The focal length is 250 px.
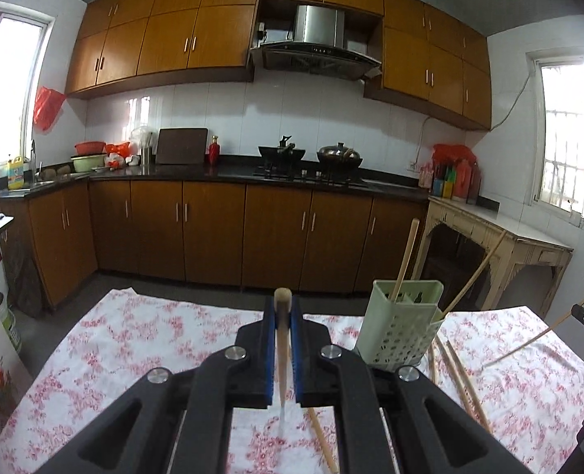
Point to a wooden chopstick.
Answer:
(282, 344)

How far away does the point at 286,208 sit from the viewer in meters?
1.436

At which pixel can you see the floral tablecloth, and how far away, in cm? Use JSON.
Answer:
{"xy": [132, 344], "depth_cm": 32.2}

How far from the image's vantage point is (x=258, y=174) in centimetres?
149.7

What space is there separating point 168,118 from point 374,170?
5.721ft

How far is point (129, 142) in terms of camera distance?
1.667m

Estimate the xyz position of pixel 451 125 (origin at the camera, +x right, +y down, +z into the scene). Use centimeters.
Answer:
(150.1, -104.8, 184.0)

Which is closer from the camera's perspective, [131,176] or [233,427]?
[233,427]

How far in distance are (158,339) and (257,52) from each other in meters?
1.645

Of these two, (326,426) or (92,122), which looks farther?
(92,122)

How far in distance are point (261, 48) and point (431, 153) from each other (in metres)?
1.646

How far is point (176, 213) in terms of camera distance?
1393mm

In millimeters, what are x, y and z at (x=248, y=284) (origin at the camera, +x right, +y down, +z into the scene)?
(-280, 307, 1602)

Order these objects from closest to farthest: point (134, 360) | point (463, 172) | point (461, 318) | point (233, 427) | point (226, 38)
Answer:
1. point (233, 427)
2. point (134, 360)
3. point (461, 318)
4. point (226, 38)
5. point (463, 172)

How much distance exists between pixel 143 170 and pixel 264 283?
1145 millimetres

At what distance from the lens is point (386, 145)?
1885 millimetres

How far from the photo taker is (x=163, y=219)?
1.398m

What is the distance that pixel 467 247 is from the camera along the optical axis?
4.974 feet

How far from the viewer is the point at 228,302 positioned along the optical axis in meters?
1.498

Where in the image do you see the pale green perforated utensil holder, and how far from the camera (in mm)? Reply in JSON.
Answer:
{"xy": [400, 327], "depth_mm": 310}
